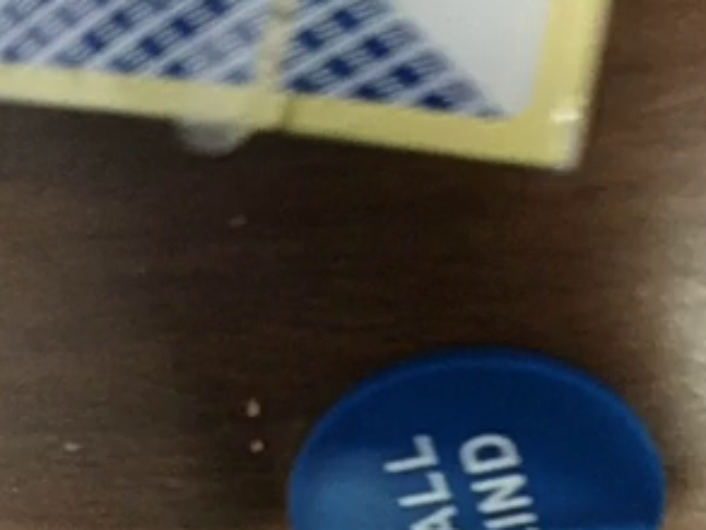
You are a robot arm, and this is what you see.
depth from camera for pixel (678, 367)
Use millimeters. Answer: 91 mm
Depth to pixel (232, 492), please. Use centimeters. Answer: 10.6 cm
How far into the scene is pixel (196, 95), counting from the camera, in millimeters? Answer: 64 mm
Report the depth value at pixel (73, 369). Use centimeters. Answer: 10.2 cm
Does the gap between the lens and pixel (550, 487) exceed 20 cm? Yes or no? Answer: no
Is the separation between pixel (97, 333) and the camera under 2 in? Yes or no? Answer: no
